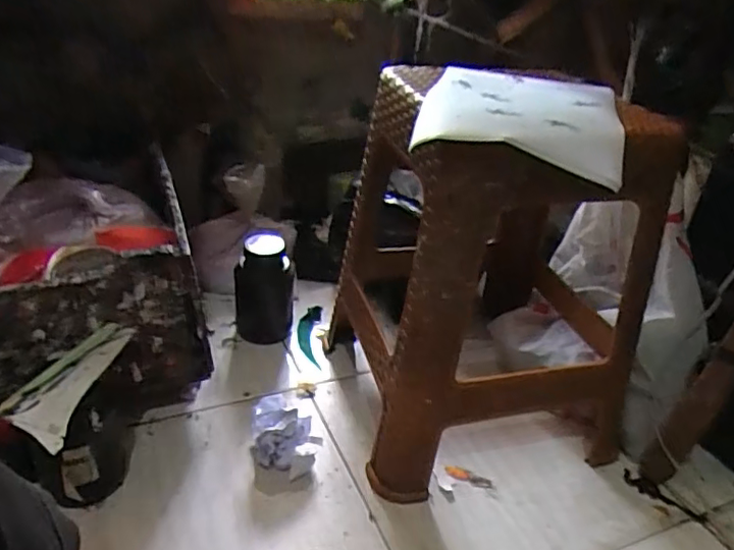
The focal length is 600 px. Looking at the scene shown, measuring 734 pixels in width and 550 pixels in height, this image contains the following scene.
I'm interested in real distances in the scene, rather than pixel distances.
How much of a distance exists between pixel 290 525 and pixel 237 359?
1.116 feet

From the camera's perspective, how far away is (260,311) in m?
1.051

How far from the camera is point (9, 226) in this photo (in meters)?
0.810

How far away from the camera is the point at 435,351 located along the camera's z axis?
68.0 centimetres

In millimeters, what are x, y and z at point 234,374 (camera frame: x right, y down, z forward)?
(-212, 160, 959)

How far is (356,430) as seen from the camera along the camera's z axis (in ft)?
2.806

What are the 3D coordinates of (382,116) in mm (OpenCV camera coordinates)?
(21, -208, 784)

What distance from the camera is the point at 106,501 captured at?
2.359ft

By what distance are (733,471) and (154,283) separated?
829mm

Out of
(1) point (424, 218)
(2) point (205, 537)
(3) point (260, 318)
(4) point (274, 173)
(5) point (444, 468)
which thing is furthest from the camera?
(4) point (274, 173)

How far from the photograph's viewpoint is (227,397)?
90.5 cm

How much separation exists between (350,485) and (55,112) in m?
0.897

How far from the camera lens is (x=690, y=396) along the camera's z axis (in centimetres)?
77.6

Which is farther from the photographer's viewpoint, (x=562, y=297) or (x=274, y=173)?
(x=274, y=173)

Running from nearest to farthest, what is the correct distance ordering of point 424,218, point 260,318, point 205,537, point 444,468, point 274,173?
point 424,218
point 205,537
point 444,468
point 260,318
point 274,173

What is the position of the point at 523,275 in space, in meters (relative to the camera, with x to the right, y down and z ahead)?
(0.291, 0.001, 1.110)

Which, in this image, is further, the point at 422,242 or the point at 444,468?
the point at 444,468

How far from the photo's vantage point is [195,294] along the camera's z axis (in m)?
0.773

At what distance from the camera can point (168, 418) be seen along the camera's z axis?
0.851m

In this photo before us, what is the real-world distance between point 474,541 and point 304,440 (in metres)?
0.247

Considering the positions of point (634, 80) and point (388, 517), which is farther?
point (634, 80)

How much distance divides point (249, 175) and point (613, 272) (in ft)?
2.276

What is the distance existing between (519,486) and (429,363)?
0.815 feet
